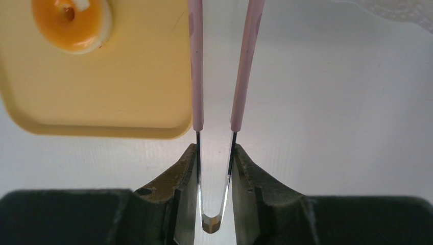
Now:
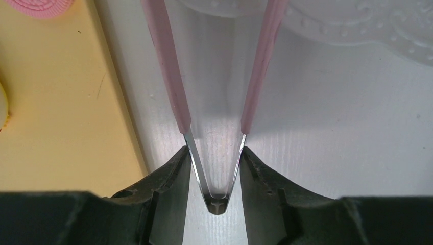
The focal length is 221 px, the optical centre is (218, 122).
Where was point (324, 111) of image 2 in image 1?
[320, 55]
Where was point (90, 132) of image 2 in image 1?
[158, 58]
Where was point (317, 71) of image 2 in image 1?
[317, 26]
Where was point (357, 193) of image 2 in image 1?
[340, 125]
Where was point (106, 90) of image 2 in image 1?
[179, 26]
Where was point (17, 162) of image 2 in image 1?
[94, 80]
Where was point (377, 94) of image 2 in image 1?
[353, 46]
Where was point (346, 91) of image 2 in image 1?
[334, 42]
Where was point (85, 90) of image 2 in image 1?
[165, 24]
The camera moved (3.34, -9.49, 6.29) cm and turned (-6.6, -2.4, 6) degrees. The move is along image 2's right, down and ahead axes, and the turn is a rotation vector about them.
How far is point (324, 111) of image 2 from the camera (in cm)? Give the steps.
Same point in image 1: (320, 55)
Lens distortion: small
Corrected for the turn = (320, 55) rotated by (6.6, 2.4, -6) degrees = (327, 13)
Parallax in y = 13 - 111 = -98 px
Pixels from centre = 13 - 122 = -109 px
Depth = (focal length × move down - pixels from centre × move ahead) / parallax = (221 × (-9.49) - (-109) × 6.29) / (-98) = (-2097.29 - (-685.61)) / (-98) = -1411.68 / (-98) = 14.4 cm
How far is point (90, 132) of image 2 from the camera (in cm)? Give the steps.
Same point in image 1: (158, 58)
Lens distortion: small
Corrected for the turn = (158, 58) rotated by (6.6, 2.4, -6) degrees = (158, 37)
Parallax in y = 37 - 132 = -95 px
Pixels from centre = 37 - 122 = -85 px
Depth = (focal length × move down - pixels from centre × move ahead) / parallax = (221 × (-9.49) - (-85) × 6.29) / (-95) = (-2097.29 - (-534.65)) / (-95) = -1562.64 / (-95) = 16.4 cm
